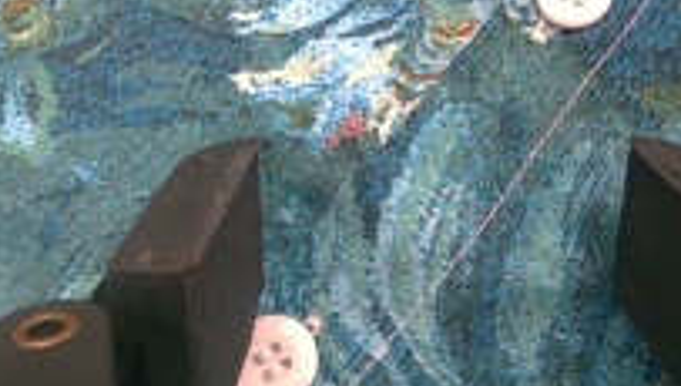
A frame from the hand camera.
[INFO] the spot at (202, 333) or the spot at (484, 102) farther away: spot at (484, 102)
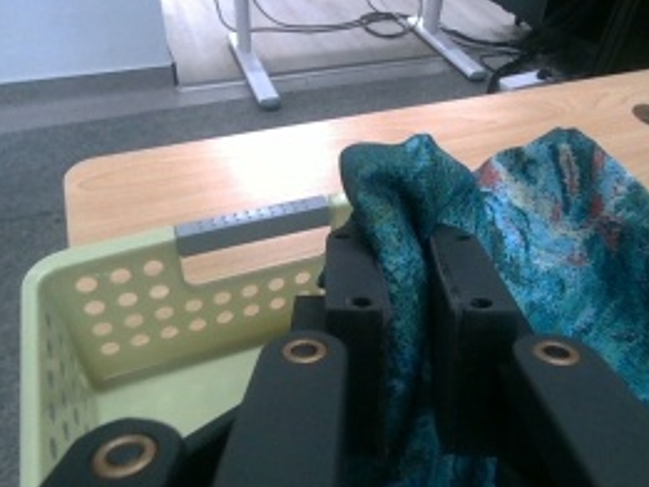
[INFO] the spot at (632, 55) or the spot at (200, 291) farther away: spot at (632, 55)
